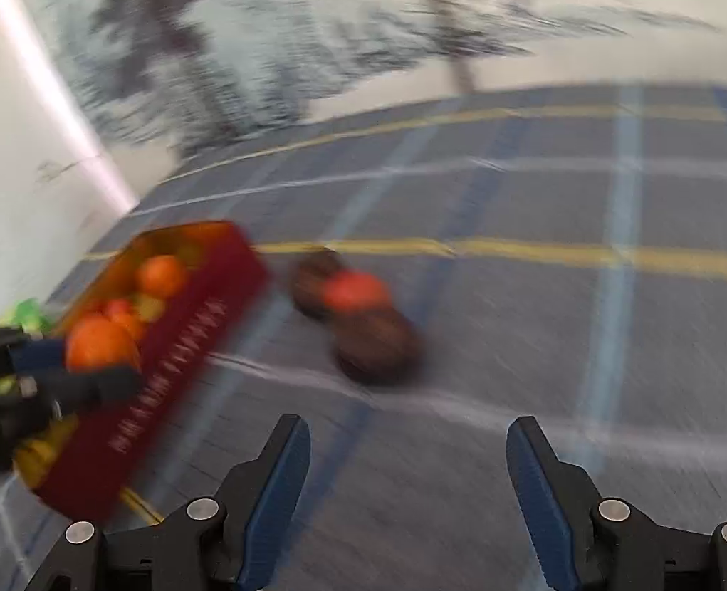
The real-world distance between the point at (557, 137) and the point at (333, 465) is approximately 12 inches.
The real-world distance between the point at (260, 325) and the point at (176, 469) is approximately 4 inches.
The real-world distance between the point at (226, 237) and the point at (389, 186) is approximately 6 inches.
